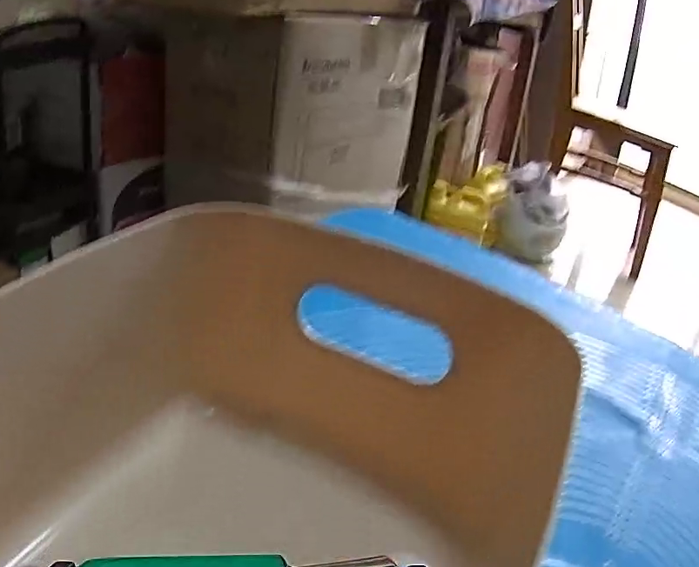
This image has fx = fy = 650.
What's the camera's distance to pixel x=675, y=43? A rough figure will do. Write numbers in words.

Two hundred fifty-seven centimetres

Depth reading at pixel x=87, y=262? A rough figure will do. Write numbers in words.

Twenty-six centimetres

Quick one: depth of pixel x=145, y=280? A rough figure will do. Write numbers in words.

Twenty-nine centimetres

Guess how far pixel x=334, y=438 is from the lens. A rough figure will do. Write numbers in words.

Thirty-three centimetres

